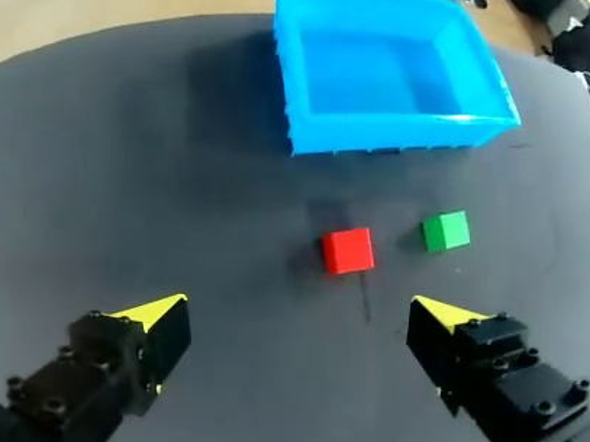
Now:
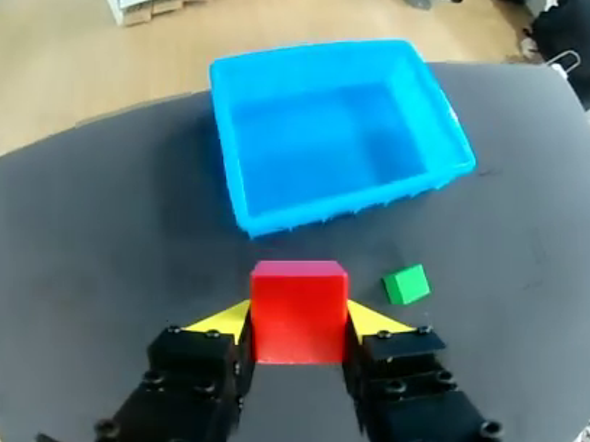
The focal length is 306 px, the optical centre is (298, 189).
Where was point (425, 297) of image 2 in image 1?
[464, 246]
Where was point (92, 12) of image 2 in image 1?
out of view
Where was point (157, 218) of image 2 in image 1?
[187, 124]
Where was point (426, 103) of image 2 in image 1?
[474, 62]
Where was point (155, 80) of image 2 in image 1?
hidden
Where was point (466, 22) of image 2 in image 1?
[487, 27]
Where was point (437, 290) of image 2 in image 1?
[475, 242]
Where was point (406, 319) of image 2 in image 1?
[442, 269]
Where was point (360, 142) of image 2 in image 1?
[407, 86]
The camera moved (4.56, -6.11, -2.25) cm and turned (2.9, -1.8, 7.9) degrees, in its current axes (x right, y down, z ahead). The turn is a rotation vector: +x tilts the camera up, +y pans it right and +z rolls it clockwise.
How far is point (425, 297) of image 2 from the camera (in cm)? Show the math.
Match in image 1: (464, 246)
Lens distortion: too large to triangulate
Estimated depth ≈ 28.0 cm
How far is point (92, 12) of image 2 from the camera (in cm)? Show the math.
Match in image 1: out of view, so can't triangulate
Estimated depth ≈ 135.7 cm
